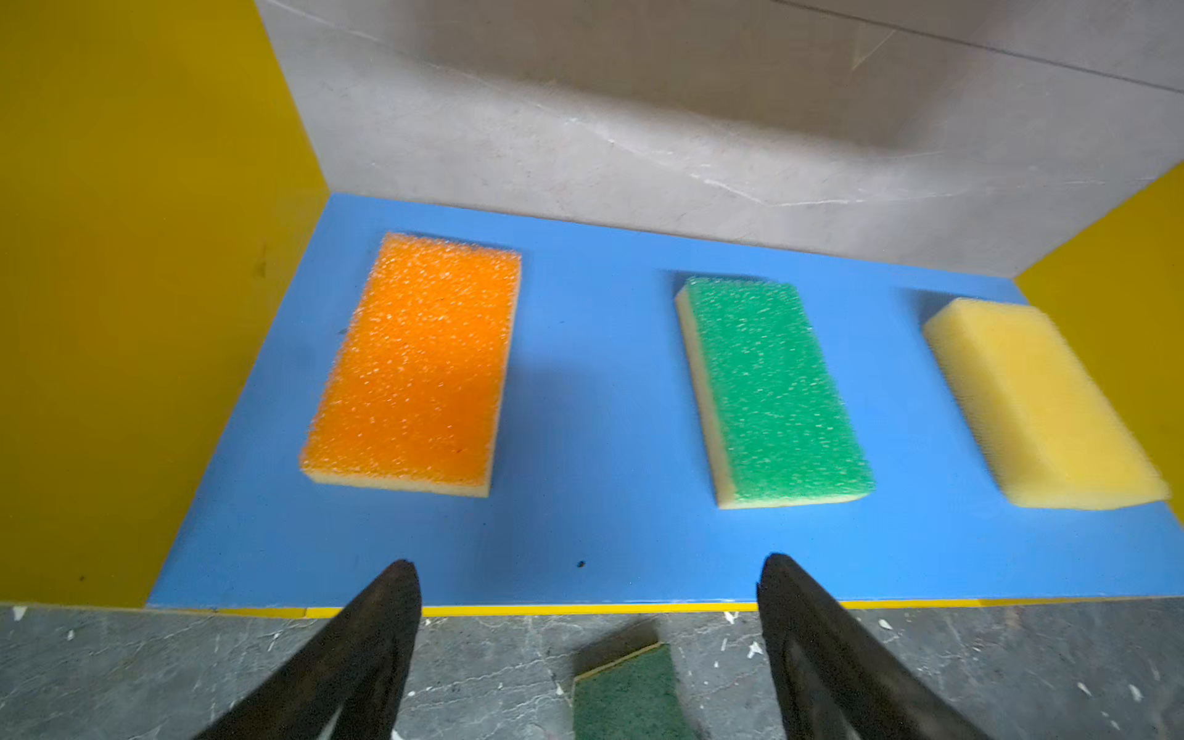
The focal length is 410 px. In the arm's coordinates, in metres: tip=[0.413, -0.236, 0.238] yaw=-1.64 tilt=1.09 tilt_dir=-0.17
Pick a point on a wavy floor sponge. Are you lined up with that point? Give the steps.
Wavy floor sponge: at (783, 445)
Spot straight below the gripper: (530, 640)
Offset right in the image ≈ 0.098 m
Offset up in the image ≈ 0.063 m
Image right, in the arm's axes = (cos(yaw), sin(yaw)) = (cos(-1.64), sin(-1.64)) = (-0.069, -0.998)
Image up, in the arm's axes = (-sin(yaw), cos(yaw)) = (0.998, -0.069)
Move = offset right × image right + offset up × image up = 0.098 × (-0.069, -0.998) + 0.063 × (0.998, -0.069) = (0.056, -0.102) m
Goal = tip + move = (0.413, -0.236) + (0.056, -0.102) = (0.469, -0.338) m
Distance to move = √(0.056² + (-0.102)²) = 0.116 m
Lined up (within 0.02 m)? 0.116 ≥ 0.02, so no
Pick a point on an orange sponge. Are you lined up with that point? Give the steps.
Orange sponge: at (404, 425)
Spot straight below the gripper: (530, 640)
Offset right in the image ≈ -0.065 m
Offset up in the image ≈ 0.061 m
Image right, in the arm's axes = (cos(yaw), sin(yaw)) = (cos(-1.64), sin(-1.64)) = (-0.069, -0.998)
Image up, in the arm's axes = (-sin(yaw), cos(yaw)) = (0.998, -0.069)
Move = offset right × image right + offset up × image up = -0.065 × (-0.069, -0.998) + 0.061 × (0.998, -0.069) = (0.065, 0.061) m
Goal = tip + move = (0.413, -0.236) + (0.065, 0.061) = (0.478, -0.175) m
Distance to move = √(0.065² + 0.061²) = 0.089 m
Lined up (within 0.02 m)? 0.089 ≥ 0.02, so no
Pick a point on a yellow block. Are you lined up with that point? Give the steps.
Yellow block: at (162, 191)
Spot straight below the gripper: (530, 640)
Offset right in the image ≈ -0.144 m
Offset up in the image ≈ 0.106 m
Image right, in the arm's axes = (cos(yaw), sin(yaw)) = (cos(-1.64), sin(-1.64)) = (-0.069, -0.998)
Image up, in the arm's axes = (-sin(yaw), cos(yaw)) = (0.998, -0.069)
Move = offset right × image right + offset up × image up = -0.144 × (-0.069, -0.998) + 0.106 × (0.998, -0.069) = (0.116, 0.136) m
Goal = tip + move = (0.413, -0.236) + (0.116, 0.136) = (0.529, -0.100) m
Distance to move = √(0.116² + 0.136²) = 0.179 m
Lined up (within 0.02 m)? 0.179 ≥ 0.02, so no
